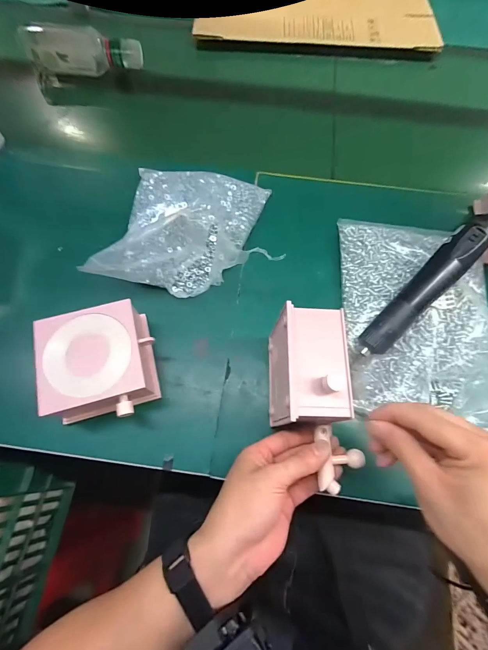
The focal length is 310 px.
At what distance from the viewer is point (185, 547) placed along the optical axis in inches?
9.90

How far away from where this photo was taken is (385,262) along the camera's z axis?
0.405m

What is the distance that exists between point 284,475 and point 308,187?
1.420ft

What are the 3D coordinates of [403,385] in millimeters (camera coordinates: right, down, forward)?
(185, 70, 364)

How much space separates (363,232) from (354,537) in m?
0.431

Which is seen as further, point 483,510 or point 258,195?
point 258,195

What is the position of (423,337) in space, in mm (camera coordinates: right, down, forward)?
(211, 14, 367)

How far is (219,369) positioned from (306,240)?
21.9cm

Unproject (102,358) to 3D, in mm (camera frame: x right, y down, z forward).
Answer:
(-145, 34, 321)

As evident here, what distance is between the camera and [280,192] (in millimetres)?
501

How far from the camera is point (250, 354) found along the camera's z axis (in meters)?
0.388

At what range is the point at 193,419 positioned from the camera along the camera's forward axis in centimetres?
36.1

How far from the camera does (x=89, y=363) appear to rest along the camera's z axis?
12.50 inches

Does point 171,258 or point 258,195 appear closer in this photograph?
point 171,258

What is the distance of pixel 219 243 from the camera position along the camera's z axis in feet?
1.340

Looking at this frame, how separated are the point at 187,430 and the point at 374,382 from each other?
22.4 cm

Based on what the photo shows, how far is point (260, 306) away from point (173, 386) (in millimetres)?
150

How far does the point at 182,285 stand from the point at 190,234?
68 millimetres

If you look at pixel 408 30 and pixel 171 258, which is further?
pixel 408 30

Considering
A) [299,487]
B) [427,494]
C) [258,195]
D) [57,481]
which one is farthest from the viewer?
[57,481]

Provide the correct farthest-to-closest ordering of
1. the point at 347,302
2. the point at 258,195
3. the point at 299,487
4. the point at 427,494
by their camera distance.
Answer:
the point at 258,195
the point at 347,302
the point at 299,487
the point at 427,494

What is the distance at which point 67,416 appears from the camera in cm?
34.3

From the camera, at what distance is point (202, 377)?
0.376 meters
